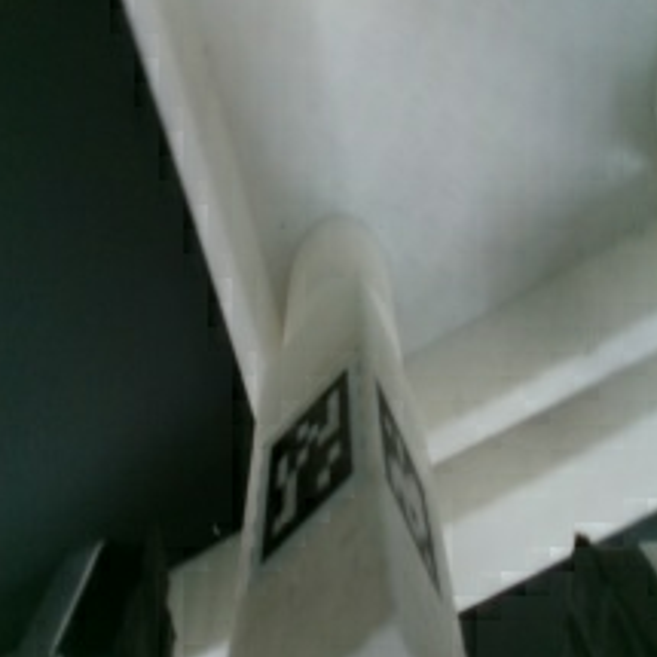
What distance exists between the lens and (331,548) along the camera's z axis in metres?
0.08

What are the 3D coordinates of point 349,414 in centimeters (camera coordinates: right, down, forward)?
(0.4, 0.9, 9.1)

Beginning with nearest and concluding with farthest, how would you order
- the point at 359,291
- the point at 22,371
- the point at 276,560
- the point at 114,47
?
the point at 276,560 → the point at 359,291 → the point at 114,47 → the point at 22,371

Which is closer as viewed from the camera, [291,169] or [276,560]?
[276,560]

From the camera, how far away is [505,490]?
0.14 meters

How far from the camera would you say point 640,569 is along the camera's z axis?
74 millimetres

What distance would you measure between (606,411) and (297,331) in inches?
3.68

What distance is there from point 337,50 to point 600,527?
0.368 feet

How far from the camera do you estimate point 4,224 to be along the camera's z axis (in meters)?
0.15

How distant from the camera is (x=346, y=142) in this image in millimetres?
142

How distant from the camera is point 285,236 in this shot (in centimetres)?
15.0

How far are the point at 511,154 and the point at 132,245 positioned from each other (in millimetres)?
117

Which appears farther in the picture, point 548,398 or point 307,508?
point 548,398

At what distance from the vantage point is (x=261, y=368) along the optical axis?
0.425ft

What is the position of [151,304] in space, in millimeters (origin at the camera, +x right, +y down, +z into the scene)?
(-57, -4, 157)

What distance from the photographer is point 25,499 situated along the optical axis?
17.7 cm

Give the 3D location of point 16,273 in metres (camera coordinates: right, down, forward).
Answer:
(-0.098, -0.010, 0.153)

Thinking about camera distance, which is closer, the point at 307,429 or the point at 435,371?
the point at 307,429

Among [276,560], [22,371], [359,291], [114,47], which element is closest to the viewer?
[276,560]

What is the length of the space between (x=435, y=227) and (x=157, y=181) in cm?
8.5

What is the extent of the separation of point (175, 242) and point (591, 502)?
134mm

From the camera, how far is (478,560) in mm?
149

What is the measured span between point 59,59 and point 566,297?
0.15 m
